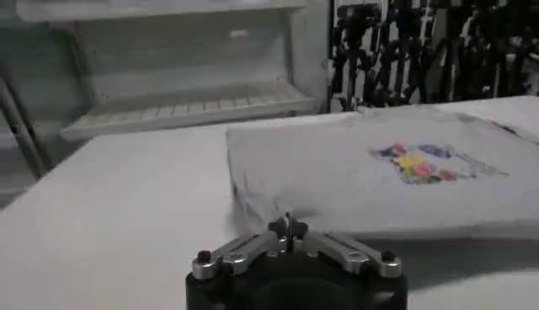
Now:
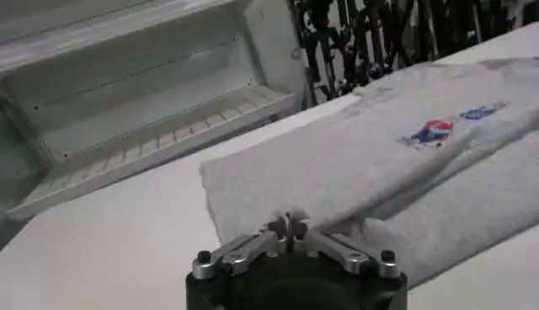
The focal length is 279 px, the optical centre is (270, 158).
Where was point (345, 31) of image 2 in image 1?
[372, 56]
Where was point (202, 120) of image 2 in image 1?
[230, 99]
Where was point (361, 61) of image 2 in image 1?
[382, 86]
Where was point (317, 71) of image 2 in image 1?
[341, 84]
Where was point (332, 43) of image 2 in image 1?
[359, 63]
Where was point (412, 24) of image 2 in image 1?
[441, 65]
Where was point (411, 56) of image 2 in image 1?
[429, 94]
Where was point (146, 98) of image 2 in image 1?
[186, 68]
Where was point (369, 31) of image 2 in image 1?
[395, 62]
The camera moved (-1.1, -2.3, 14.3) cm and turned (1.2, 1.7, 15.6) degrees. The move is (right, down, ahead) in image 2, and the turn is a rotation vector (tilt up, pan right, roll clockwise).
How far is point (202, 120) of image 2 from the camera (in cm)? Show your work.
In image 1: (230, 99)
Lens distortion: small
Without the rotation = (230, 99) rotated by (-1.2, -1.7, -15.6) degrees = (208, 119)
Parallax in x = 208 - 202 = 6 px, too small to triangulate
Estimated depth ~ 101.4 cm
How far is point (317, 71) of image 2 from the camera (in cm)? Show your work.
In image 1: (341, 84)
Lens distortion: small
Without the rotation = (341, 84) rotated by (-1.2, -1.7, -15.6) degrees = (311, 76)
Parallax in x = 311 - 317 = -6 px, too small to triangulate
Estimated depth ~ 115.7 cm
